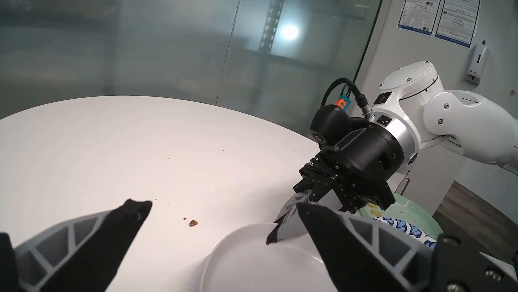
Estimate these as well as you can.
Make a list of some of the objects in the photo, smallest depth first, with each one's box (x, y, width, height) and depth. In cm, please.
blue patterned cloth: [373, 217, 63, 32]; 35.1 cm
green plate: [358, 194, 85, 45]; 47.7 cm

